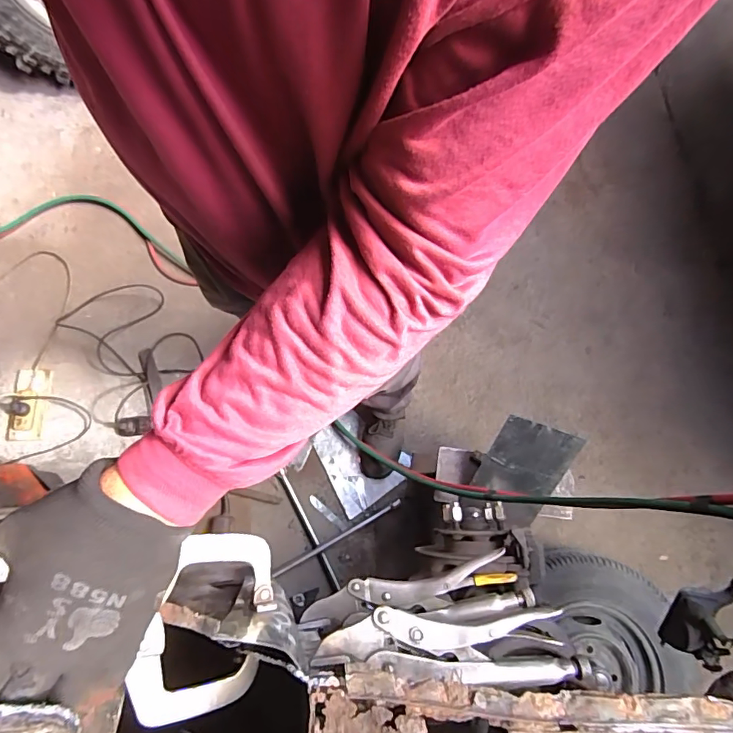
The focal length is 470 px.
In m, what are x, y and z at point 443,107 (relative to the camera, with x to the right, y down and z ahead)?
(0.034, -0.114, 0.205)

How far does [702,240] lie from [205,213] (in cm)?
198.6

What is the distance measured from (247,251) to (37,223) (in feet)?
4.94

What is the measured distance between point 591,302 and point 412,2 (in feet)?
4.94

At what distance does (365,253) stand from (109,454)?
4.213 ft

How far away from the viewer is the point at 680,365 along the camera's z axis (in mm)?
1473

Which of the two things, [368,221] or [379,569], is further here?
[379,569]

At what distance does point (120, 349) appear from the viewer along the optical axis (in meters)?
1.39

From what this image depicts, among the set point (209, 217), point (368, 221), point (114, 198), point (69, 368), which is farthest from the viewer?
point (114, 198)

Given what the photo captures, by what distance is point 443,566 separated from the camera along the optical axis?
811 millimetres

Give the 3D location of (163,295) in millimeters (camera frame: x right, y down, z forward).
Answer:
(-633, -222, 1449)

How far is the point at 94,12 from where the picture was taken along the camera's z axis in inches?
9.67

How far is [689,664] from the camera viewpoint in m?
1.11

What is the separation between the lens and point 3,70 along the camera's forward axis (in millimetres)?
1670

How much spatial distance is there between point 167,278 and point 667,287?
5.364 ft

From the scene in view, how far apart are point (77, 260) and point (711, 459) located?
2.08 meters

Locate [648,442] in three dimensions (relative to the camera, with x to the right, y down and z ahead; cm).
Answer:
(88.9, 23.8, 146.6)

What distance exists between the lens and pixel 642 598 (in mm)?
1150

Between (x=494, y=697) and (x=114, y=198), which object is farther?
(x=114, y=198)

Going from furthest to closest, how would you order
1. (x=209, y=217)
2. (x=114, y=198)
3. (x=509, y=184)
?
(x=114, y=198) > (x=209, y=217) > (x=509, y=184)

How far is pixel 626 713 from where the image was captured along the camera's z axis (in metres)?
0.28

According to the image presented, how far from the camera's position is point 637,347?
146.3 cm
